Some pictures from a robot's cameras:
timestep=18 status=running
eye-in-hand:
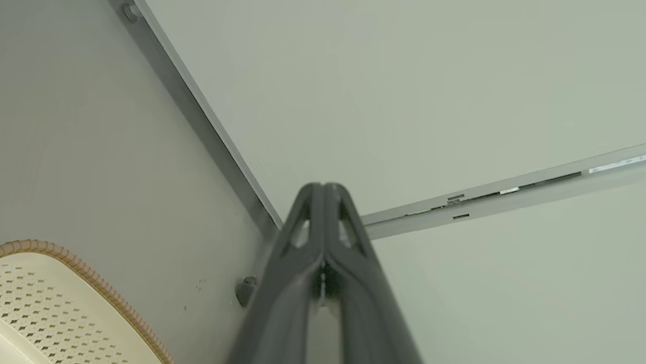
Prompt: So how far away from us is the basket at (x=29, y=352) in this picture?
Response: Approx. 45.1 cm

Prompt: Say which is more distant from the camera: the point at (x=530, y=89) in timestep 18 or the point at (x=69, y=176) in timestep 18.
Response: The point at (x=530, y=89) in timestep 18

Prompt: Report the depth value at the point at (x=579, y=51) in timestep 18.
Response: Approx. 67.1 cm

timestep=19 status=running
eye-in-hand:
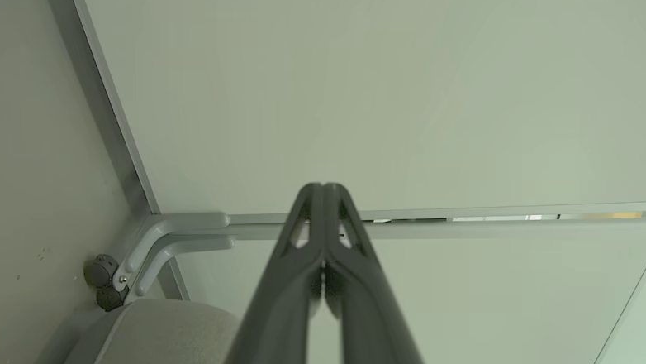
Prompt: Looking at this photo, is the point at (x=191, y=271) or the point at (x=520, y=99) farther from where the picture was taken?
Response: The point at (x=191, y=271)

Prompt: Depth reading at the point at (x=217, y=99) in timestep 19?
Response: Approx. 75.2 cm

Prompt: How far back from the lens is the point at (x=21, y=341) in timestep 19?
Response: Approx. 60.6 cm

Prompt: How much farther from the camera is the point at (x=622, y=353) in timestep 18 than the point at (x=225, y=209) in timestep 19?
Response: 20.5 cm

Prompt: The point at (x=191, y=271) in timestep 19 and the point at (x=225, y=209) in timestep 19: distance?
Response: Approx. 23.5 cm

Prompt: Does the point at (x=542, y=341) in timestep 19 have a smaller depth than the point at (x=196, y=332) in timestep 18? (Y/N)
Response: N

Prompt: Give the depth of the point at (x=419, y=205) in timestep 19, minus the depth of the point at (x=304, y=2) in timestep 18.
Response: 21.3 cm

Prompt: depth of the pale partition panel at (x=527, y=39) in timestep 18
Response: Approx. 66.9 cm

